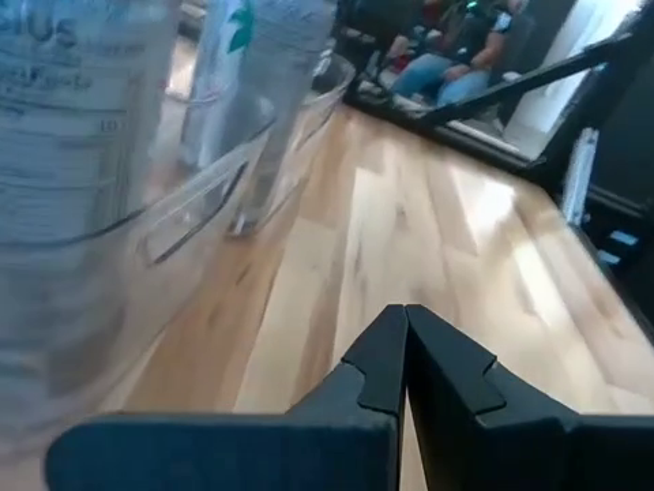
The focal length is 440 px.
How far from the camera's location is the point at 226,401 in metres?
0.208

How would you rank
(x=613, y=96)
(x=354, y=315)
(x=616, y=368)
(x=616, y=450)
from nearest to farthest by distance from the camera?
1. (x=616, y=450)
2. (x=354, y=315)
3. (x=616, y=368)
4. (x=613, y=96)

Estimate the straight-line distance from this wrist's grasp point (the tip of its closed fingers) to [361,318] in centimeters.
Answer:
18.0

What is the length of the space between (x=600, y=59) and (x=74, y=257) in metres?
0.687

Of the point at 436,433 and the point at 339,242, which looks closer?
the point at 436,433

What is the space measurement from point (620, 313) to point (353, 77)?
0.458m

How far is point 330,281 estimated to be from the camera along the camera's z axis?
30.5cm

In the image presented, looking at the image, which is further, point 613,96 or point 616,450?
point 613,96

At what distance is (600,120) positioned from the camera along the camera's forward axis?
0.619 meters

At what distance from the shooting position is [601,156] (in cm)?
70.9

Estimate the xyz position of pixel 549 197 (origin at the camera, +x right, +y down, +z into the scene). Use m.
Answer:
(0.348, -0.076, 0.659)

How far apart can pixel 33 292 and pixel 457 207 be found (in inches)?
16.76

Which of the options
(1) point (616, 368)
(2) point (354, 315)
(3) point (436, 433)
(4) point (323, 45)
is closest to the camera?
(3) point (436, 433)

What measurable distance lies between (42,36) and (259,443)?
0.327ft

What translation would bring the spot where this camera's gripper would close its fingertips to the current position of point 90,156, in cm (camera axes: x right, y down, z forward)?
(-7.9, -4.2, 0.8)

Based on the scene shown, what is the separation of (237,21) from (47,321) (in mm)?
180

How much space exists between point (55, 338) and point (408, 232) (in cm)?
30.3

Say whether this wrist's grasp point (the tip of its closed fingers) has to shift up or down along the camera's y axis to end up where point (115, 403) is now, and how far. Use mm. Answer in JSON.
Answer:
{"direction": "down", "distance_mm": 46}

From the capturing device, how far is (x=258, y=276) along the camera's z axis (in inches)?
11.17

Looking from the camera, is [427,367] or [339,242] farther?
[339,242]

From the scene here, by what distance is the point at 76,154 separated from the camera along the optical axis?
0.373 feet

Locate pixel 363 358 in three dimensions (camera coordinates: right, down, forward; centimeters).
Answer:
(0.6, 1.9, 7.4)

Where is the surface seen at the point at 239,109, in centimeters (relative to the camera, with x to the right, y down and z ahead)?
(-5.0, -7.8, 25.9)

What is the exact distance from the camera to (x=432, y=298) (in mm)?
332

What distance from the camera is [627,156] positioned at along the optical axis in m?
0.703

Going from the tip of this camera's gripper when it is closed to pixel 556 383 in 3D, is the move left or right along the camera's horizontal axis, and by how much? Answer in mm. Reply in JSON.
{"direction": "right", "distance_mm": 143}

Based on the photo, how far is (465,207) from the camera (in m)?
0.496
